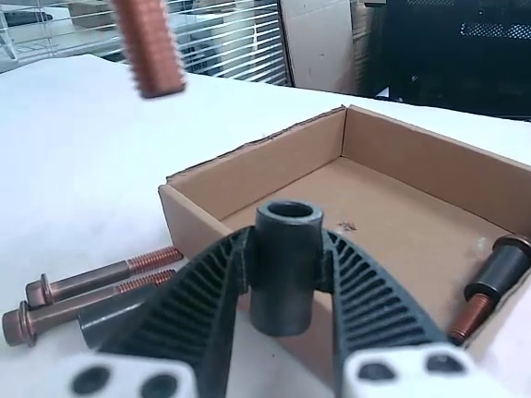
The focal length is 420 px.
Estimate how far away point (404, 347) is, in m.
0.076
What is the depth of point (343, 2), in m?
1.231
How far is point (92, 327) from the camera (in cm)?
17.5
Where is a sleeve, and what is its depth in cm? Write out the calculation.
Position in the image: (287, 280)
Opposite edges: (284, 200), (284, 336)
Size in pixels = 336 - 200 = 136 px
Real size ≈ 3.9 cm
Distance = focal length * real size / size in pixels = 420 * 3.9 / 136 = 12.0 cm
